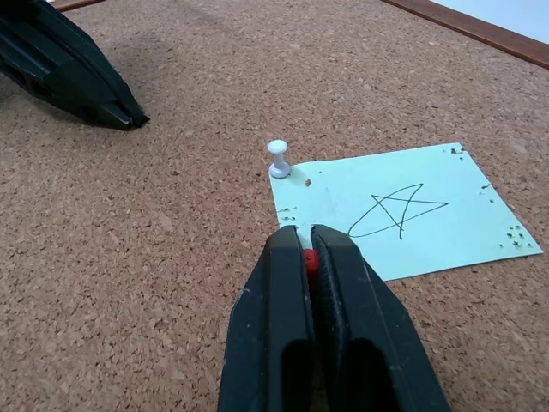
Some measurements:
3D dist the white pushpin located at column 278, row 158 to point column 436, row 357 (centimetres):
8
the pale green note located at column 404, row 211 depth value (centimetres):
11
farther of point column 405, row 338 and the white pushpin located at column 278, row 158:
white pushpin located at column 278, row 158
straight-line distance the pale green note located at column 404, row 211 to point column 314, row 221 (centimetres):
3
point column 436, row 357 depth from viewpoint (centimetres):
9
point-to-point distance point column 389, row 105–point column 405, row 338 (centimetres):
12
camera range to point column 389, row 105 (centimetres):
15
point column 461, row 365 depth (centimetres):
8
